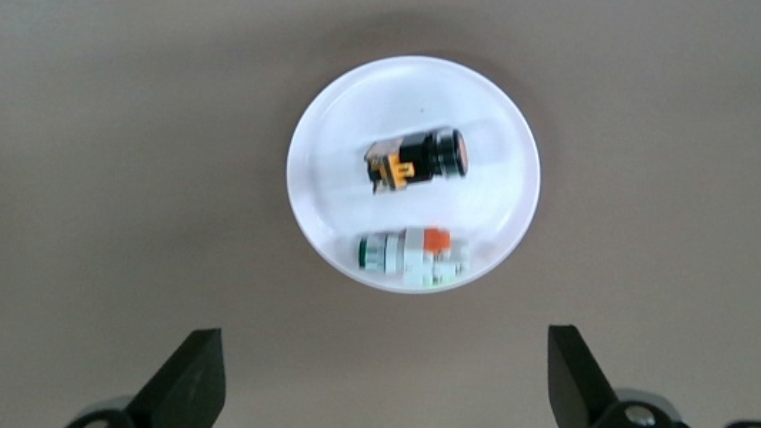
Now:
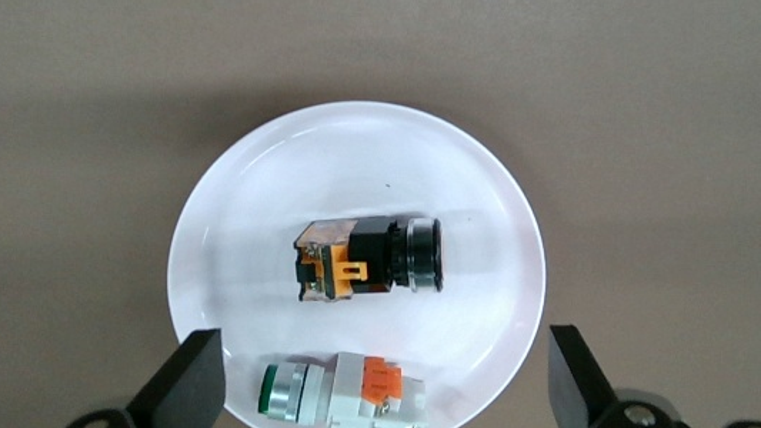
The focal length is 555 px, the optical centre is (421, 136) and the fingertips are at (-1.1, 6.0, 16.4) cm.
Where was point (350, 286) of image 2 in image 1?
[404, 180]
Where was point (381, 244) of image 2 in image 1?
[420, 151]
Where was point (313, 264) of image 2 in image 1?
[378, 169]
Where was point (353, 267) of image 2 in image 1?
[404, 167]
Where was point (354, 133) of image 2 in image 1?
[397, 77]
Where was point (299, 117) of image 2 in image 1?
[358, 72]
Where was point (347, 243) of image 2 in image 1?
[398, 152]
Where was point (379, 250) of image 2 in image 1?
[419, 154]
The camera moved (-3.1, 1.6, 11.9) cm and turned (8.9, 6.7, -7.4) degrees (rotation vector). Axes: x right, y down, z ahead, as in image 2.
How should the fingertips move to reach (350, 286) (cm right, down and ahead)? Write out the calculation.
In image 1: (404, 180)
Lens distortion: small
Corrected for the turn = (404, 180) rotated by (-8.9, -6.7, 7.4) degrees = (326, 262)
Disparity in x = 326 − 350 = -24 px
Pixels from centre = 326 − 421 = -95 px
Depth = (focal length × move right − pixels from centre × move ahead) / disparity = (555 × (-3.1) − (-95) × 11.9) / (-24) = (-1720.5 − (-1130.5)) / (-24) = -590 / (-24) = 24.6 cm
Right of the camera = (x − centre x) × depth / focal length = (350 − 421) × 24.6 / 555 = -3.1 cm
Down from the camera = (y − centre y) × depth / focal length = (286 − 136) × 24.6 / 555 = 6.6 cm
Offset = (right, down, depth) − fingertips = (-3.1, 6.6, 24.6) − (-1.1, 6.0, 16.4) = (-2.0, 0.6, 8.2) cm
Between the fingers? no
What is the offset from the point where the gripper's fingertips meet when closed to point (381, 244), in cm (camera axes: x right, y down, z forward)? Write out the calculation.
In image 1: (420, 151)
Lens distortion: small
Corrected for the turn = (420, 151) rotated by (-8.9, -6.7, 7.4) degrees = (347, 234)
Disparity in x = 347 − 381 = -34 px
Pixels from centre = 347 − 421 = -74 px
Depth = (focal length × move right − pixels from centre × move ahead) / disparity = (555 × (-3.1) − (-74) × 11.9) / (-34) = (-1720.5 − (-880.6)) / (-34) = -839.9 / (-34) = 24.7 cm
Right of the camera = (x − centre x) × depth / focal length = (381 − 421) × 24.7 / 555 = -1.8 cm
Down from the camera = (y − centre y) × depth / focal length = (244 − 136) × 24.7 / 555 = 4.8 cm
Offset = (right, down, depth) − fingertips = (-1.8, 4.8, 24.7) − (-1.1, 6.0, 16.4) = (-0.7, -1.2, 8.3) cm
Between the fingers? no
